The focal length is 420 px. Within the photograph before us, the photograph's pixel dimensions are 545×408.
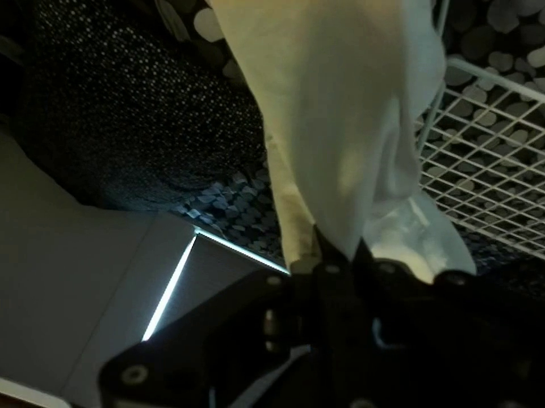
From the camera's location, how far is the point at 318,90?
13.7 cm

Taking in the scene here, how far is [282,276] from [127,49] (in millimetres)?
531

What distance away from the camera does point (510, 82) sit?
1.377ft

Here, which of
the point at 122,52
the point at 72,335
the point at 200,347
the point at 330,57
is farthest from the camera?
the point at 72,335

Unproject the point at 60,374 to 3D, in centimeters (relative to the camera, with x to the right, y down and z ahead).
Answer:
(-57.7, 46.4, 111.1)

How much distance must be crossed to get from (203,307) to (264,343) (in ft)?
0.088

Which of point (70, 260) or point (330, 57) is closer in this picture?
point (330, 57)

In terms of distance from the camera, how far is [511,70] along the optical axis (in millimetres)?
411

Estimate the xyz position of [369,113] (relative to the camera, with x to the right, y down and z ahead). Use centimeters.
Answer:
(3.1, -2.9, 13.6)

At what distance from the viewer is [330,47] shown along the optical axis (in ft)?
0.444

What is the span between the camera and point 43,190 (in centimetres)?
122.6

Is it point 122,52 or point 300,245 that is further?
point 122,52

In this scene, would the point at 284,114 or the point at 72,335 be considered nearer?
the point at 284,114

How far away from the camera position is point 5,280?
112.7cm

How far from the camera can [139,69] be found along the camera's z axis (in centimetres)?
57.9

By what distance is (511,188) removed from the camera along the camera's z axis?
54.9cm

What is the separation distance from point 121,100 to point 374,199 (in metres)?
0.595

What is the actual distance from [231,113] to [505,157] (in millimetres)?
354

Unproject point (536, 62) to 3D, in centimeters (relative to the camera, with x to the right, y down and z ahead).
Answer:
(24.4, -13.2, 39.6)

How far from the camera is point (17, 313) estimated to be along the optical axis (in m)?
1.115

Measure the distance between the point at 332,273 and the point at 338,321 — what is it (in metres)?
0.031

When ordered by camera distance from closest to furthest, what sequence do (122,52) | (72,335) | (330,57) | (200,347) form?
(200,347), (330,57), (122,52), (72,335)

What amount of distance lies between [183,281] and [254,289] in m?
1.236
